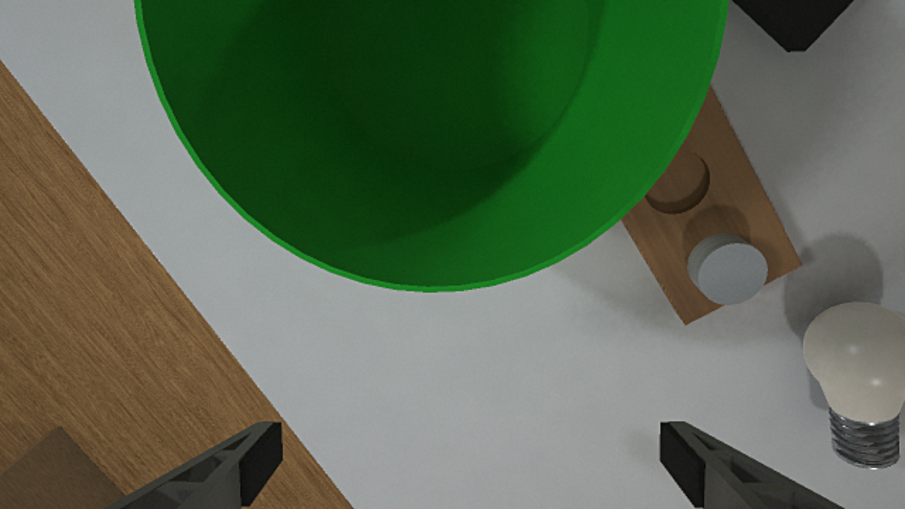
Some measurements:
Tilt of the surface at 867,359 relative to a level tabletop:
32°
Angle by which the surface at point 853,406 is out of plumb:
45°
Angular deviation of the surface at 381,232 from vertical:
2°
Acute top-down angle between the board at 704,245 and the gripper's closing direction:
57°
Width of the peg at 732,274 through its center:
1.1 in
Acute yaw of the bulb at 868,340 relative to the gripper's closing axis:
76°
